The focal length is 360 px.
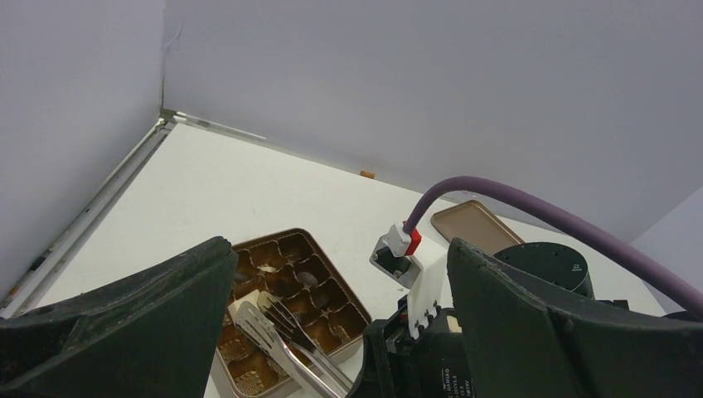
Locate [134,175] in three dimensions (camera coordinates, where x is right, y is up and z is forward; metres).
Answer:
(-0.350, 0.046, 0.580)

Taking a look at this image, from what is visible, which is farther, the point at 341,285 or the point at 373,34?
the point at 373,34

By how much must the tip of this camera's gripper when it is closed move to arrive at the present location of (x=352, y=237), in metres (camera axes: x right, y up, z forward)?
(0.011, -0.043, 0.482)

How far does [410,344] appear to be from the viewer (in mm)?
241

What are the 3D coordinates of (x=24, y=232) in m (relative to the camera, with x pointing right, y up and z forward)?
(-0.385, -0.034, 0.420)

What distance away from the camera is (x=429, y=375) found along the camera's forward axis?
23.9cm

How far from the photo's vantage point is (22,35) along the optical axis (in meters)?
0.341

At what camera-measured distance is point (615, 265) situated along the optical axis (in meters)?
0.855

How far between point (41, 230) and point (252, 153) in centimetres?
35.3

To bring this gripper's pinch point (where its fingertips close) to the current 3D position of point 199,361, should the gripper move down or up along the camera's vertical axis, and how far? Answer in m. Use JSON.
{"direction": "down", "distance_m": 0.035}

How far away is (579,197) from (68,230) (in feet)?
3.338

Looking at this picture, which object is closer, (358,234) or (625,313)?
(625,313)

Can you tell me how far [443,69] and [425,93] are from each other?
55 mm

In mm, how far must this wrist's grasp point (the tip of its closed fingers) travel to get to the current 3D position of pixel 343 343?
299

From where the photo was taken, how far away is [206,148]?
2.222ft

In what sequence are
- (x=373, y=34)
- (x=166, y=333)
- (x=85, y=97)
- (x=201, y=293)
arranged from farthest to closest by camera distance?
(x=373, y=34)
(x=85, y=97)
(x=201, y=293)
(x=166, y=333)

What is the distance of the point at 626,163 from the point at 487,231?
1.159 ft

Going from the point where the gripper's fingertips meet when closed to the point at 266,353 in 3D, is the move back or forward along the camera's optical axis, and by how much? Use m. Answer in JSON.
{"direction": "forward", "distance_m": 0.247}

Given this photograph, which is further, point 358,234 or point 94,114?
point 358,234

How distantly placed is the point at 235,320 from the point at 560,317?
40.4 centimetres

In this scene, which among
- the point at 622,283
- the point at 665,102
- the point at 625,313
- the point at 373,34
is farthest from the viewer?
the point at 622,283

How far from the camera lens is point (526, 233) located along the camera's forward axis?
83.4cm

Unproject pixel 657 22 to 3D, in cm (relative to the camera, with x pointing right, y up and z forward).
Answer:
(53.2, 31.2, 61.2)

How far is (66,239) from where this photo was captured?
1.564 ft

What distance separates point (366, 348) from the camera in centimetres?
25.5

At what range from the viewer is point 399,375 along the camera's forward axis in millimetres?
246

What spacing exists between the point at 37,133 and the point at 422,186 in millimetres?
689
